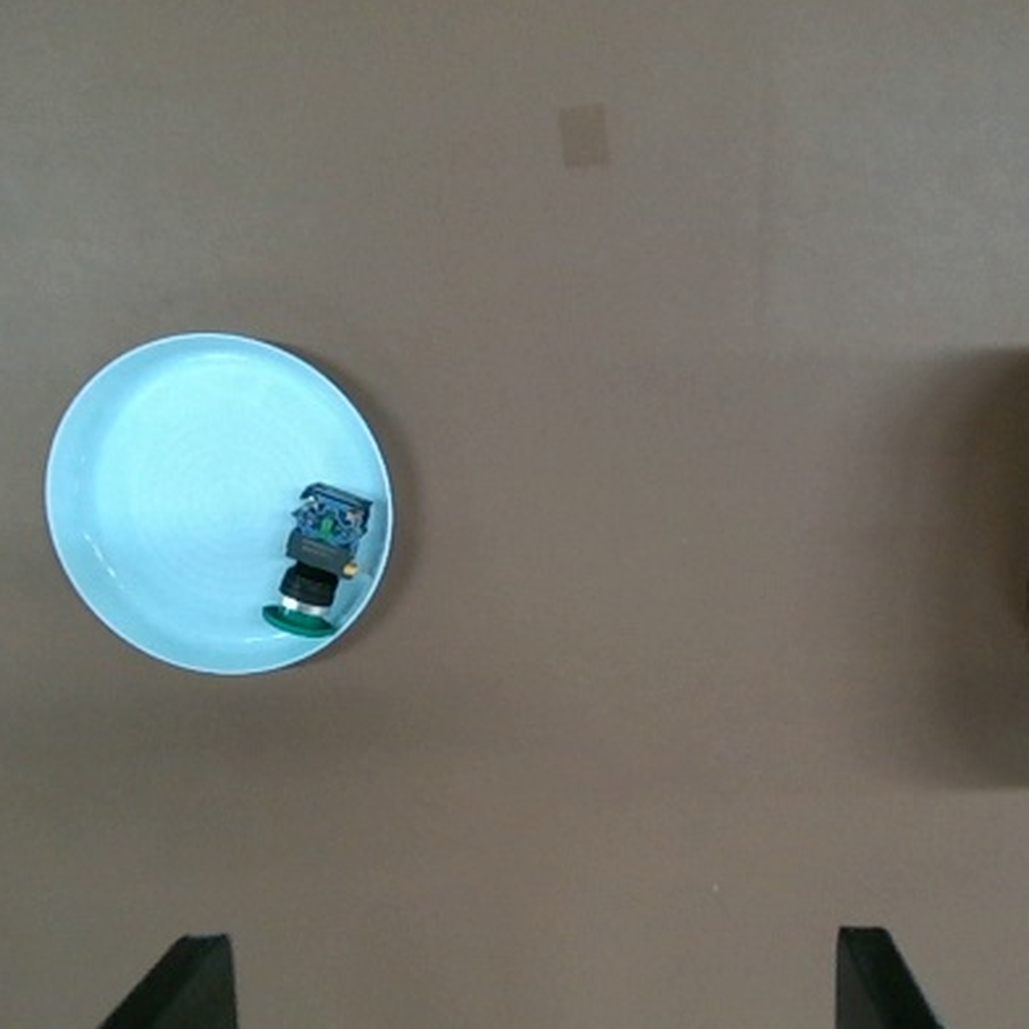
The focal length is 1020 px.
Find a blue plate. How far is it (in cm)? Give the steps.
Position in the image: (187, 450)
Edges: (48, 504), (389, 504)
Size in the image = 389 − 48 = 341 px
Actual size ≈ 18.2 cm
Distance from the camera = focal length × actual size ÷ size in the image = 1020 × 18.2 ÷ 341 = 54.4 cm
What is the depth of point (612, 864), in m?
0.608
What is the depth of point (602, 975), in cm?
62.3
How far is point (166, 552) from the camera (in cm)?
56.2
